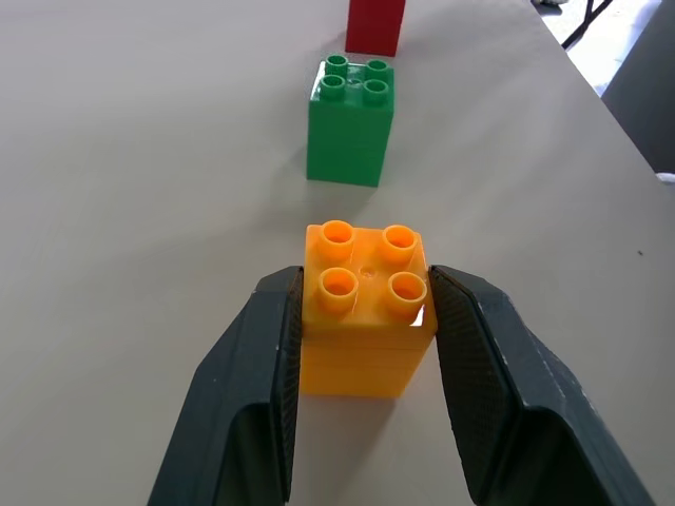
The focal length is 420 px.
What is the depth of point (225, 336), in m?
0.073
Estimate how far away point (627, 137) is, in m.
0.208
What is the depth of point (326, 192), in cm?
17.4
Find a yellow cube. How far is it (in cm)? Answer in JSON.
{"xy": [366, 306], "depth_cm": 9.4}
